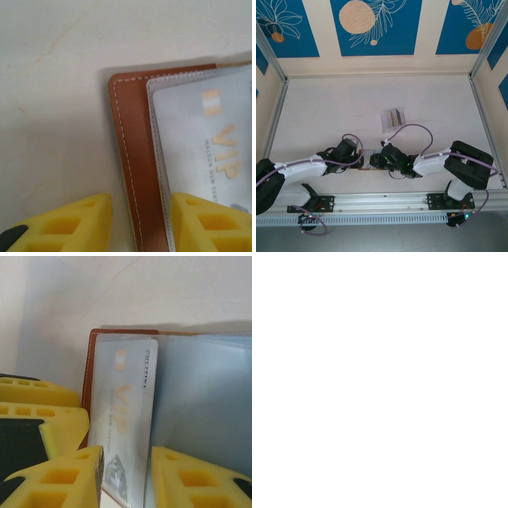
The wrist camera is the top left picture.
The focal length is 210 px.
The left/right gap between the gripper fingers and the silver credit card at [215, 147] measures 3.8 centimeters to the right.
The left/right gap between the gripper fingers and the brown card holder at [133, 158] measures 0.3 centimeters to the left.
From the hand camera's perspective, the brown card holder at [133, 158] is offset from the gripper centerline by 1.8 centimeters up.
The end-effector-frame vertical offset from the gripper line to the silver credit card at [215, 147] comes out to 1.7 centimeters up.
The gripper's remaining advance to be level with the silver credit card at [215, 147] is 2.1 centimeters.
